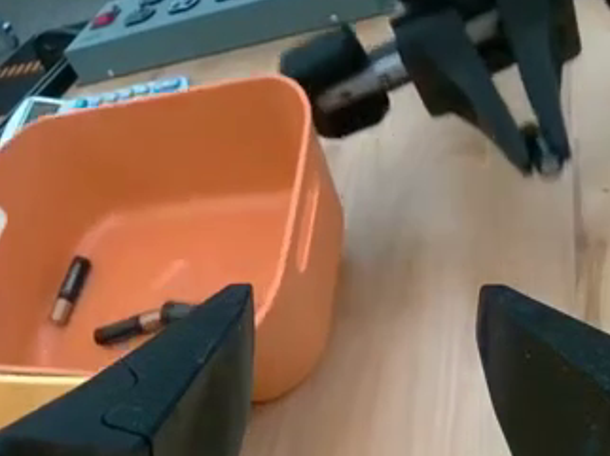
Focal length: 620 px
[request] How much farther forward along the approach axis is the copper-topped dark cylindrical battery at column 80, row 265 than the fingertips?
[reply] around 0.251 meters
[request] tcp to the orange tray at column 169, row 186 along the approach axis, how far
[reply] around 0.280 meters
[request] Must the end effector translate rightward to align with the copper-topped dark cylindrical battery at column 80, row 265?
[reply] no
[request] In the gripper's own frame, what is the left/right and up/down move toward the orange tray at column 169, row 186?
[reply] left by 0.105 meters, then down by 0.062 meters
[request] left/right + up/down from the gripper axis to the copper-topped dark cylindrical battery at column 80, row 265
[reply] left by 0.158 meters, then down by 0.106 meters
